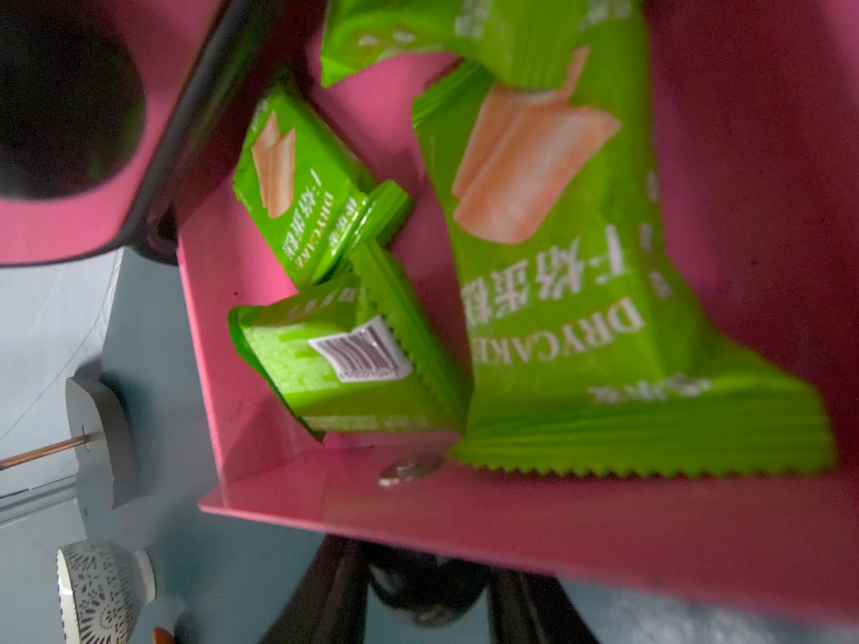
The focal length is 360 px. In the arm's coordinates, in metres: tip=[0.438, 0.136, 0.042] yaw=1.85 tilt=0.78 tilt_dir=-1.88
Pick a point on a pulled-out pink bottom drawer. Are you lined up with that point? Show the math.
Pulled-out pink bottom drawer: at (789, 88)
Going straight down, the gripper lands at: (472, 479)
Error right in the picture ≈ 0.067 m
Error up in the picture ≈ 0.091 m
Picture right, in the arm's axes = (cos(yaw), sin(yaw)) = (cos(1.85), sin(1.85)) = (-0.276, 0.961)
Picture up, in the arm's axes = (-sin(yaw), cos(yaw)) = (-0.961, -0.276)
Move = error right × picture right + error up × picture up = 0.067 × (-0.276, 0.961) + 0.091 × (-0.961, -0.276) = (-0.106, 0.039) m
New position = tip + move = (0.438, 0.136) + (-0.106, 0.039) = (0.332, 0.175) m
Length of the move = √((-0.106)² + 0.039²) = 0.113 m
Lined up (within 0.02 m)? 0.113 ≥ 0.02, so no
